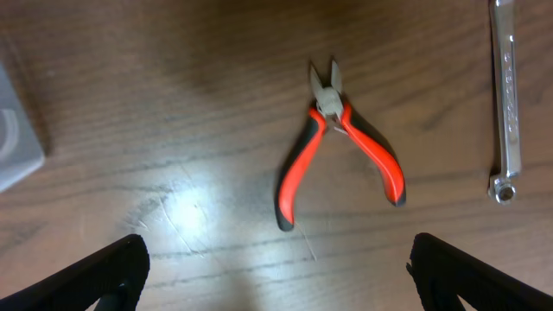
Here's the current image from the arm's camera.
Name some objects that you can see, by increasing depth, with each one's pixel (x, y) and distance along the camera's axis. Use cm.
1. red and black pliers: [330, 102]; 16.4 cm
2. silver metal wrench: [501, 189]; 19.7 cm

